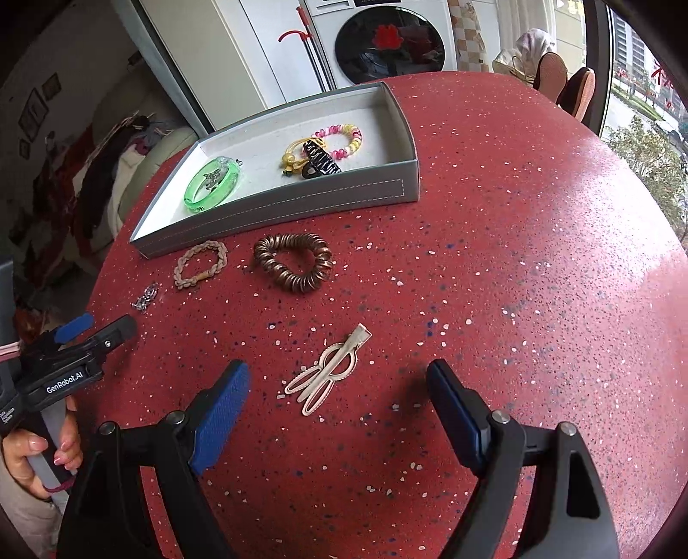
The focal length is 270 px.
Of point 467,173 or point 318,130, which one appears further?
point 318,130

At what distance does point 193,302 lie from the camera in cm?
19.1

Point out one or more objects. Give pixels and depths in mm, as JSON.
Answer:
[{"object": "pale bunny-shaped hair clip", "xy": [329, 370], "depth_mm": 134}]

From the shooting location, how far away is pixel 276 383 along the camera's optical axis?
0.14m

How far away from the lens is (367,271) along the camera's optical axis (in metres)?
0.16

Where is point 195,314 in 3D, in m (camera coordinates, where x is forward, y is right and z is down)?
(0.185, -0.110, 0.016)

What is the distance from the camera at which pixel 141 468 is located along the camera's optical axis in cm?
12.9

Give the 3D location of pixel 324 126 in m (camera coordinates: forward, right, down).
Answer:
(0.277, -0.014, -0.204)

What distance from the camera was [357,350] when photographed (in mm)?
138

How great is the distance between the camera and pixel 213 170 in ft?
0.89

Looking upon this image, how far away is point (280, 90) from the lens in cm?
99.9

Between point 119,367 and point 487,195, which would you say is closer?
point 487,195

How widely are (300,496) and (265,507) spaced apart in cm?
2.3

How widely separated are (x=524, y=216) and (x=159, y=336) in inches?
11.88

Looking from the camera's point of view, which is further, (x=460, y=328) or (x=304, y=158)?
(x=304, y=158)

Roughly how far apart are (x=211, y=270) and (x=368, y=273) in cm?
12.4

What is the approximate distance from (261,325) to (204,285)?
7.3cm

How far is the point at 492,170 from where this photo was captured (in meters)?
0.18
